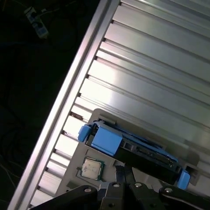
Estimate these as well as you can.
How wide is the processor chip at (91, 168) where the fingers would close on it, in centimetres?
It measures about 3.7 centimetres.

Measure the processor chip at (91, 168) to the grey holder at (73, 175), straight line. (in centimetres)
approx 4.0 centimetres

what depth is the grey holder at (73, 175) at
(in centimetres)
32.0 centimetres from the camera.

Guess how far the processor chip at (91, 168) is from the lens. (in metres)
Approximately 0.311 metres.

